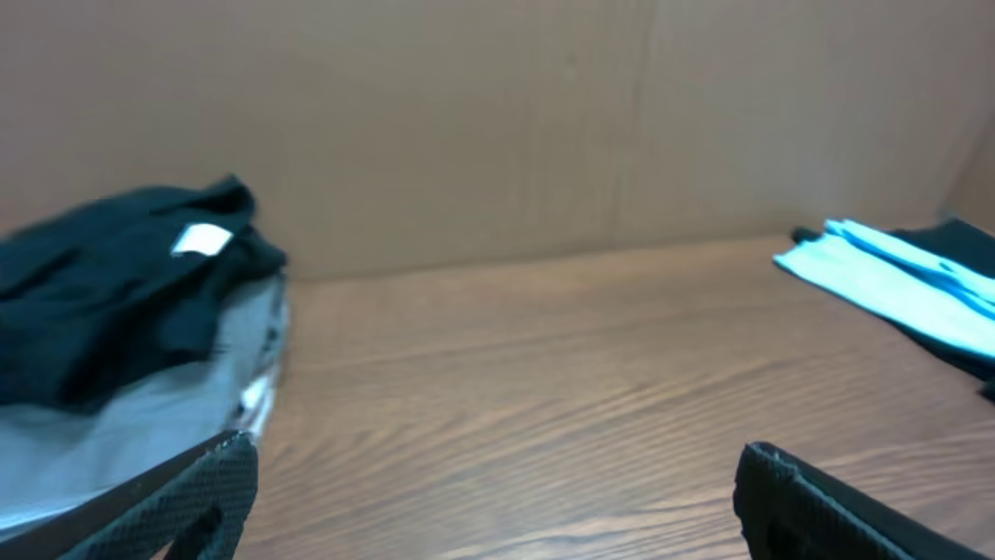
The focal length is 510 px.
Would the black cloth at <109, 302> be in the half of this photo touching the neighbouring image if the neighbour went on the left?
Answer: yes
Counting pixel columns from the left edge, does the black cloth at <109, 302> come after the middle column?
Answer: no
